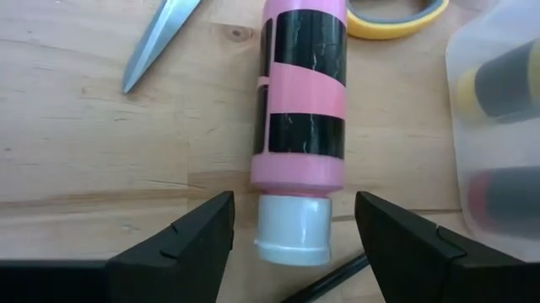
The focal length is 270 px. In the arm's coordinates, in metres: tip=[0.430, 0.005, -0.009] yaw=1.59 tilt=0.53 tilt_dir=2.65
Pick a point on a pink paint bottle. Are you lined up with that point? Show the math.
Pink paint bottle: at (297, 164)
Where the gripper would land: (297, 202)
Error right in the picture ≈ -0.009 m
Error up in the picture ≈ 0.013 m
Picture right, in the arm's axes = (cos(yaw), sin(yaw)) = (cos(1.59), sin(1.59)) = (-0.019, 1.000)
Picture up, in the arm's axes = (-sin(yaw), cos(yaw)) = (-1.000, -0.019)
Move = error right × picture right + error up × picture up = -0.009 × (-0.019, 1.000) + 0.013 × (-1.000, -0.019) = (-0.013, -0.009) m
Goal = tip + move = (0.430, 0.005) + (-0.013, -0.009) = (0.417, -0.004) m
Distance to move = √((-0.013)² + (-0.009)²) = 0.016 m
Lined up (within 0.02 m)? 0.016 < 0.02, so yes
